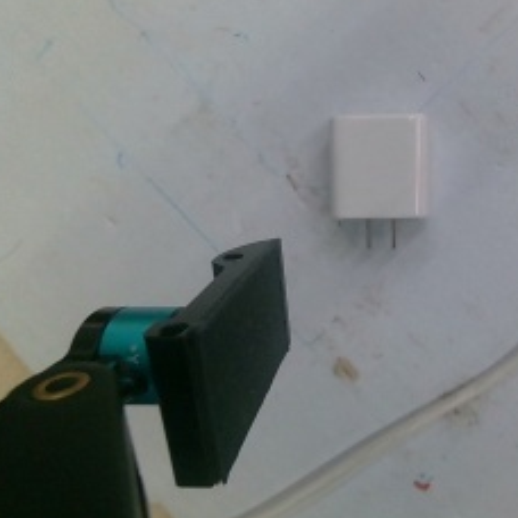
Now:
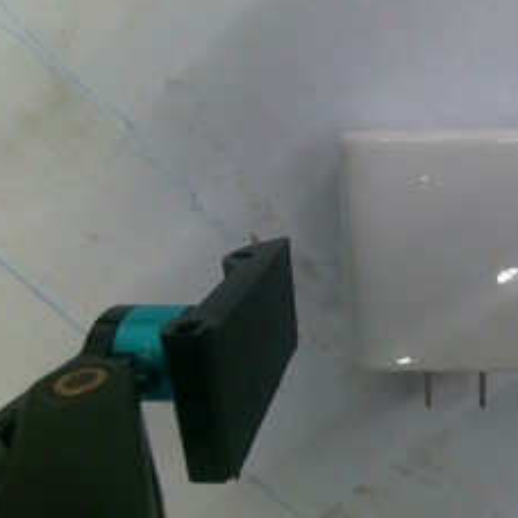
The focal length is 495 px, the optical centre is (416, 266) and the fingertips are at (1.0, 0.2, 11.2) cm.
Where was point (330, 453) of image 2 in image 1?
[320, 296]
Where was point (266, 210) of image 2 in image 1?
[295, 161]
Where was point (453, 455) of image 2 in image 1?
[385, 295]
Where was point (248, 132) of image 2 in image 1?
[289, 125]
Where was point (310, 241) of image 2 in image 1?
[314, 177]
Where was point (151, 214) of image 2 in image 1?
[238, 165]
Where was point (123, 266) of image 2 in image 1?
[221, 190]
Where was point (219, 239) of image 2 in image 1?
[271, 177]
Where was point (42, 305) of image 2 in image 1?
[176, 214]
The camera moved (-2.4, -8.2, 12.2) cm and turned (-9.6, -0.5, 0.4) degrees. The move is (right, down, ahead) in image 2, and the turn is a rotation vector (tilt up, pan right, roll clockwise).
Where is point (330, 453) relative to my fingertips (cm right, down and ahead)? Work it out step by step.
Same point in image 1: (320, 296)
Lens distortion: small
Without the rotation = (320, 296) rotated by (9.6, 0.5, -0.4) degrees = (324, 214)
Shift in y = 214 - 453 = -239 px
Pixels from centre = 214 - 266 = -52 px
Depth = (focal length * move down - pixels from centre * move ahead) / shift = (495 * (-8.2) - (-52) * 12.2) / (-239) = (-4059 - (-634.4)) / (-239) = -3424.6 / (-239) = 14.3 cm
Right of the camera = (x - centre x) * depth / focal length = (330 - 416) * 14.3 / 495 = -2.5 cm
Down from the camera = (y - centre y) * depth / focal length = (453 - 266) * 14.3 / 495 = 5.4 cm
Offset = (right, down, depth) - fingertips = (-2.5, 5.4, 14.3) - (1.0, 0.2, 11.2) = (-3.5, 5.2, 3.1) cm
Is that point where the fingertips would close? no
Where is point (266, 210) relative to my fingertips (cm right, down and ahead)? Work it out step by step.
Same point in image 1: (295, 161)
Lens distortion: small
Without the rotation = (295, 161) rotated by (9.6, 0.5, -0.4) degrees = (292, 71)
Shift in y = 71 - 210 = -139 px
Pixels from centre = 71 - 266 = -195 px
Depth = (focal length * move down - pixels from centre * move ahead) / shift = (495 * (-8.2) - (-195) * 12.2) / (-139) = (-4059 - (-2379)) / (-139) = -1680 / (-139) = 12.1 cm
Right of the camera = (x - centre x) * depth / focal length = (266 - 416) * 12.1 / 495 = -3.7 cm
Down from the camera = (y - centre y) * depth / focal length = (210 - 266) * 12.1 / 495 = -1.4 cm
Offset = (right, down, depth) - fingertips = (-3.7, -1.4, 12.1) - (1.0, 0.2, 11.2) = (-4.7, -1.6, 0.9) cm
Is that point where the fingertips would close? maybe
